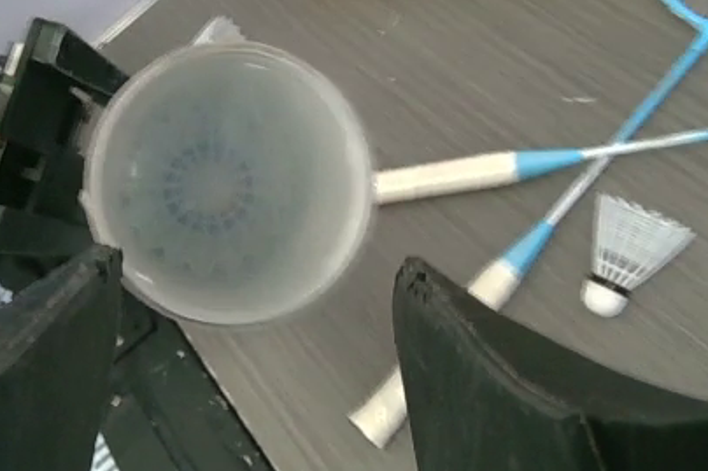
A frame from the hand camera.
Whether the shuttlecock @ (640, 239) is to the gripper's right.
Answer: yes
How much approach distance remains between the fingertips and the shuttlecock @ (640, 239)?
Answer: 17.8 cm along the approach axis.
